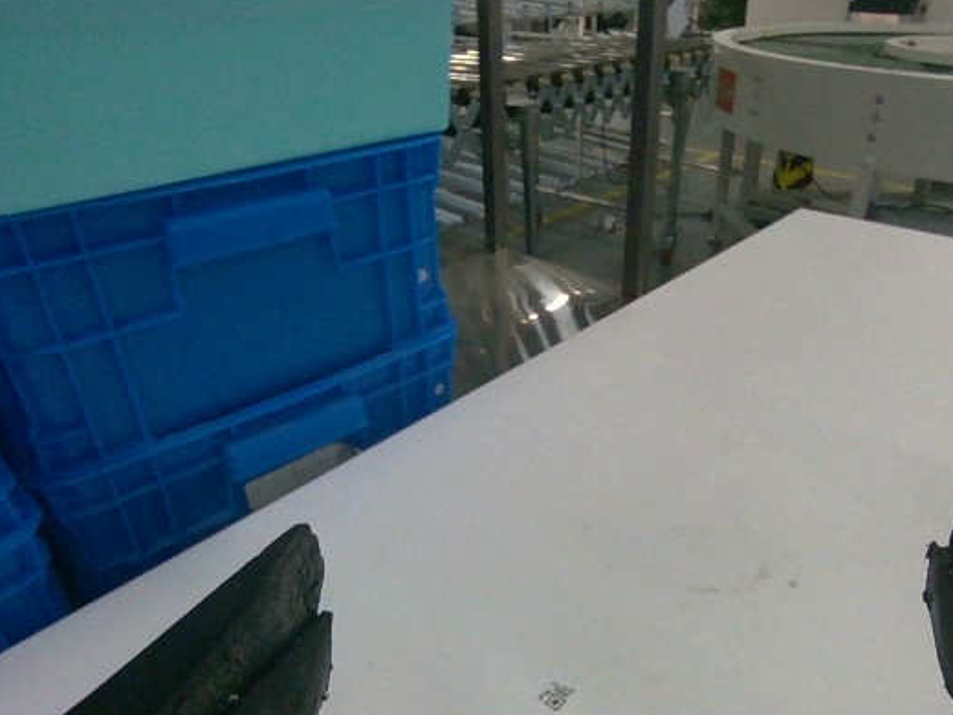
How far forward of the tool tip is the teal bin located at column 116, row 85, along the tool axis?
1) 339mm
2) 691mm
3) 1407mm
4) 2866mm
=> 1)
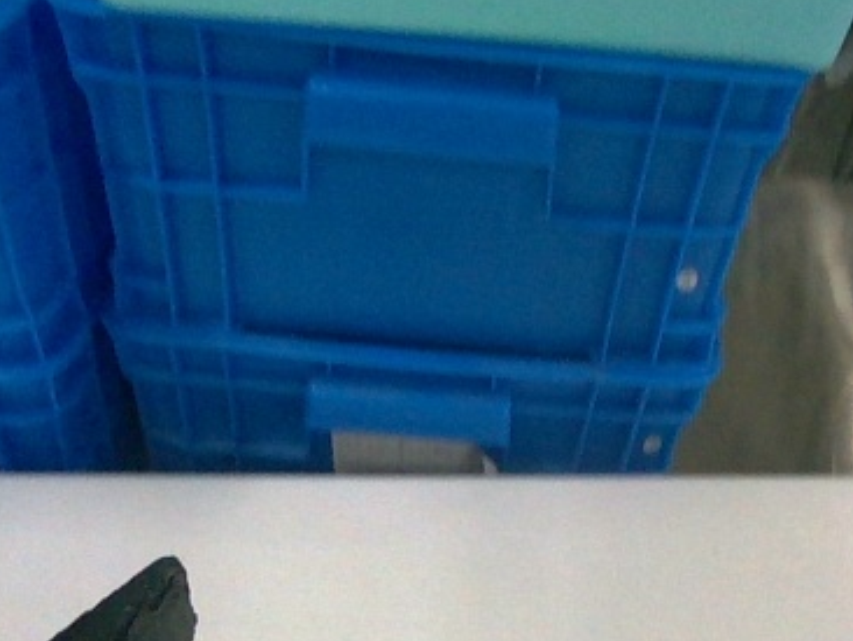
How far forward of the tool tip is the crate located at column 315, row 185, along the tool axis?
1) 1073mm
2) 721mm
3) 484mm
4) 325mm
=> 4)
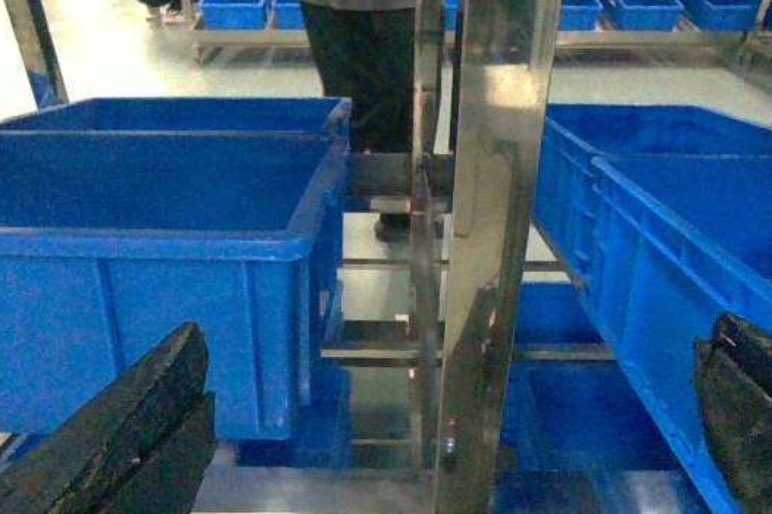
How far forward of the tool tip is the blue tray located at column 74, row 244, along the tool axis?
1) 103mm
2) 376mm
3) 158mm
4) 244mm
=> 4)
